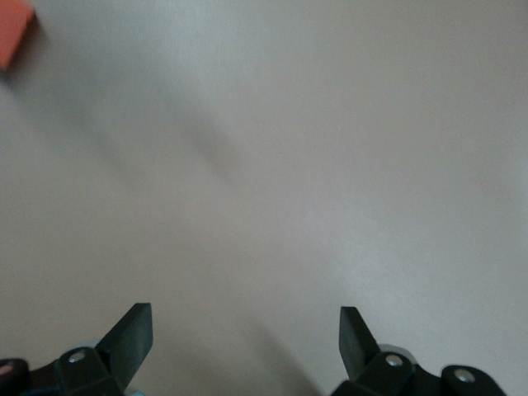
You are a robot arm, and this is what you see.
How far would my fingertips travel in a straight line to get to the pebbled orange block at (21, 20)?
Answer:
340 millimeters
